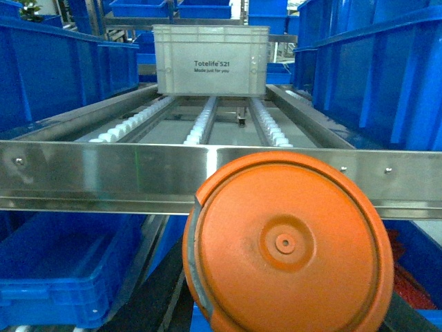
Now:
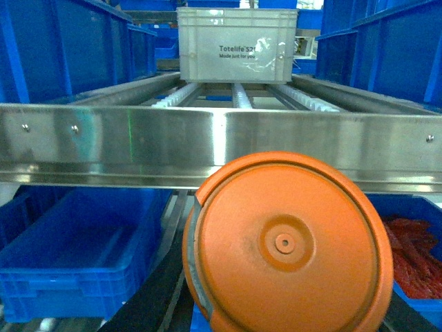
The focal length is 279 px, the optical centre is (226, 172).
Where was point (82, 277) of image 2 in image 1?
[53, 287]
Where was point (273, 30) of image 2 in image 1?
[246, 46]
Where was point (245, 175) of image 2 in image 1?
moved
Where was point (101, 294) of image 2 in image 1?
[71, 303]
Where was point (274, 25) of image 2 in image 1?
[246, 41]
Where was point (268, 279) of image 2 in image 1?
moved
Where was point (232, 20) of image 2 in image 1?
[206, 36]
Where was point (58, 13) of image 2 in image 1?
[15, 46]
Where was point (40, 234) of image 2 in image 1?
[19, 243]
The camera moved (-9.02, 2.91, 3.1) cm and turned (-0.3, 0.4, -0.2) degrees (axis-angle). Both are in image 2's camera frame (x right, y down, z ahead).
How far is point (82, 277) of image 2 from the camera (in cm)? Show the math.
In image 1: (53, 287)
Lens distortion: small
Without the rotation = (53, 287) rotated by (0.3, -0.4, 0.2) degrees = (50, 285)
Parallax in x = 50 - 82 = -32 px
Pixels from centre = 50 - 226 = -176 px
Depth = (focal length * move right - pixels from centre * move ahead) / parallax = (279 * (-9.02) - (-176) * 3.1) / (-32) = (-2516.58 - (-545.6)) / (-32) = -1970.98 / (-32) = 61.6 cm
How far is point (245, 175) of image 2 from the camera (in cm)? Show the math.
In image 1: it moved, so can't triangulate
Depth ≈ 6.7 cm
